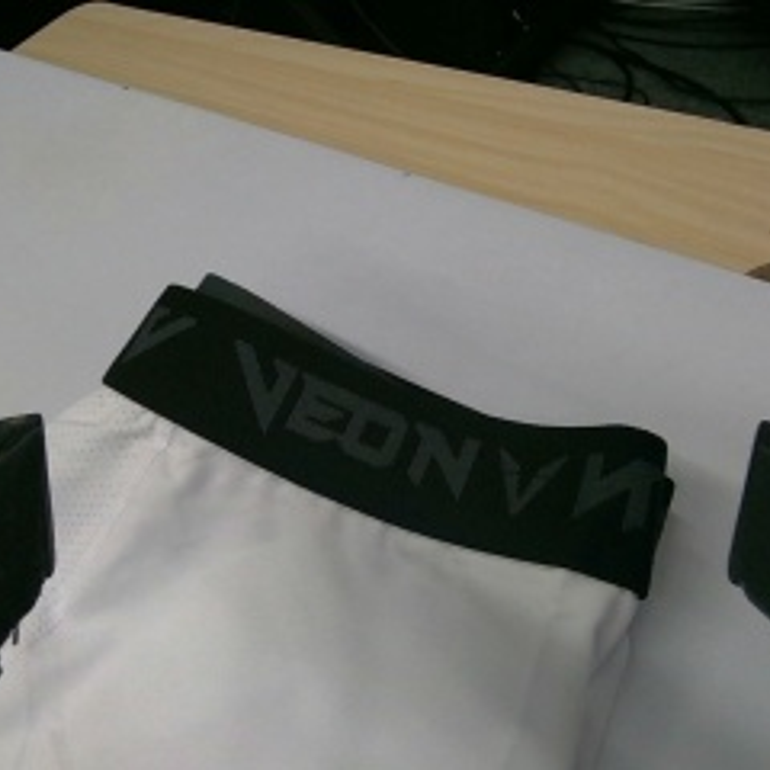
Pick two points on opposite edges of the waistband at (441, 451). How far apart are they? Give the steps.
Real span ≈ 14.5 cm
Edges: (126, 346), (662, 525)
Span in pixels = √((662 − 126)² + (525 − 346)²) = 565 px
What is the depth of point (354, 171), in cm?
29.5
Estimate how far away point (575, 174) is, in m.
0.292
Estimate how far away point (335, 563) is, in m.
0.173
